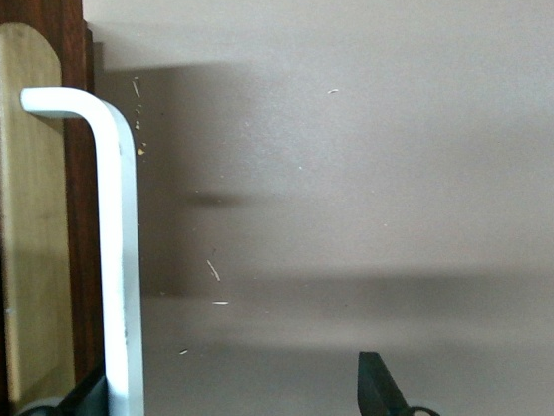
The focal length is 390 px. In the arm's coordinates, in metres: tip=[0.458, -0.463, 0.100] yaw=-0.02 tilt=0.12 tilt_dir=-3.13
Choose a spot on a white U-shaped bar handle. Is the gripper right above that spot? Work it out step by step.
White U-shaped bar handle: at (44, 101)
Spot straight below the gripper: (275, 288)
Offset right in the image ~ -0.058 m
Offset up in the image ~ 0.105 m
Image right, in the arm's axes = (cos(yaw), sin(yaw)) = (cos(-0.02), sin(-0.02)) = (1.000, -0.020)
Image up, in the arm's axes = (-sin(yaw), cos(yaw)) = (0.020, 1.000)
Move = offset right * image right + offset up * image up = -0.058 * (1.000, -0.020) + 0.105 * (0.020, 1.000) = (-0.056, 0.106) m
New position = tip + move = (0.458, -0.463) + (-0.056, 0.106) = (0.402, -0.357) m
Distance to move = sqrt((-0.056)**2 + 0.106**2) = 0.120 m
Lined up (within 0.02 m)? 0.120 >= 0.02, so no
